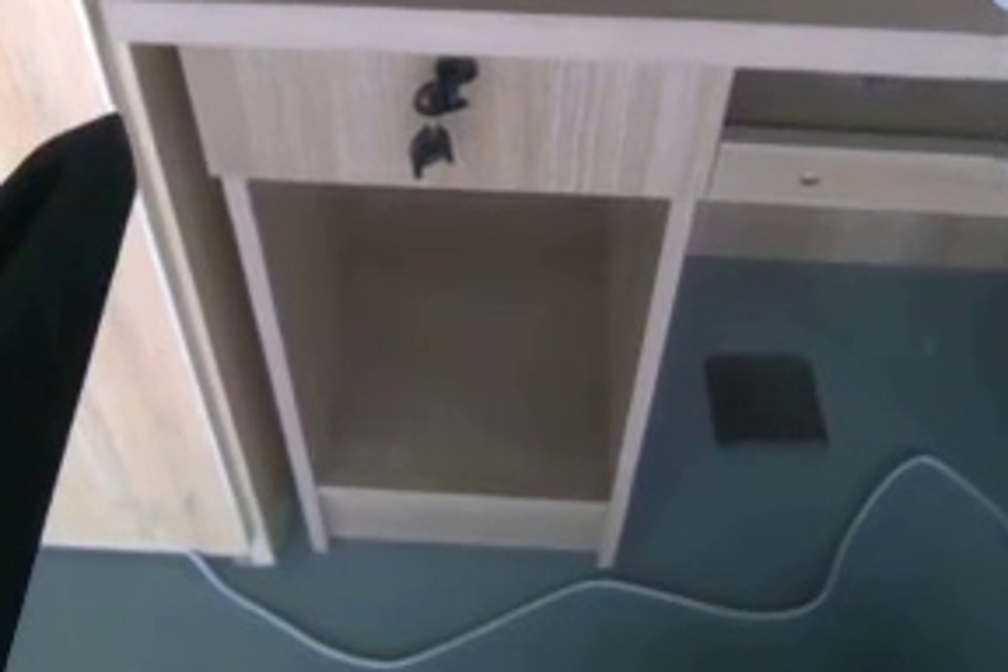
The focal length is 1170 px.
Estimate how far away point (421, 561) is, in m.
1.031
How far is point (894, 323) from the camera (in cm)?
118.8
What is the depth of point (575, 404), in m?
1.003
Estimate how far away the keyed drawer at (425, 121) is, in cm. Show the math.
Actual size ≈ 27.3 cm
Edges: (198, 112), (716, 133)
Apparent size = √((716 - 198)² + (133 - 112)²) = 518 px
Depth = focal length × actual size / apparent size = 1170 × 27.3 / 518 = 61.7 cm
